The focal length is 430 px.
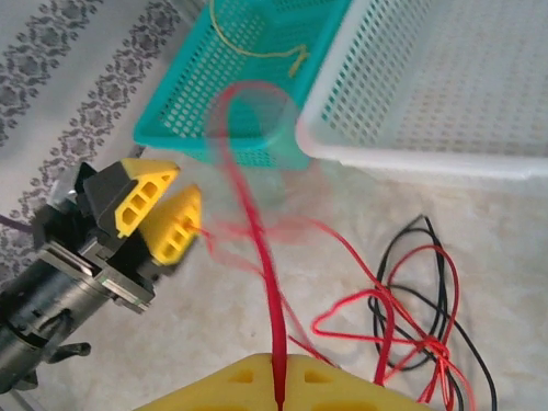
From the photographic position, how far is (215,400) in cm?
7.0

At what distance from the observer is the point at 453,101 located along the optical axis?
0.450 meters

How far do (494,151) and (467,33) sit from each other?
16.8 centimetres

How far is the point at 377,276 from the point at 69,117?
59.0 cm

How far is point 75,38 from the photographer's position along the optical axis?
719mm

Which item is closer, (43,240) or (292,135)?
(43,240)

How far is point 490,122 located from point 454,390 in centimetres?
25.0

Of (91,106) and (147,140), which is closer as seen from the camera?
(147,140)

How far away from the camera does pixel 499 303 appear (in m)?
0.340

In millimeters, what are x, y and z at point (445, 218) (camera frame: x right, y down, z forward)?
(159, 12, 399)

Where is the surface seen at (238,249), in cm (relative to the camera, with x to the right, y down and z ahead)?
(-4.3, 5.3, 51.9)

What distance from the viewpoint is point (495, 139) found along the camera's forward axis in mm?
402

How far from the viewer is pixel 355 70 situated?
1.469 ft

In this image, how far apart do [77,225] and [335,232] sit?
0.259m

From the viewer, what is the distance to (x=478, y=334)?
1.103ft

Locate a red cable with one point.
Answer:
(269,276)

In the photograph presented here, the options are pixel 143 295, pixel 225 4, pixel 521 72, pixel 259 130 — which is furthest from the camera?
pixel 225 4

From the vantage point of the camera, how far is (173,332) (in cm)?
50.7
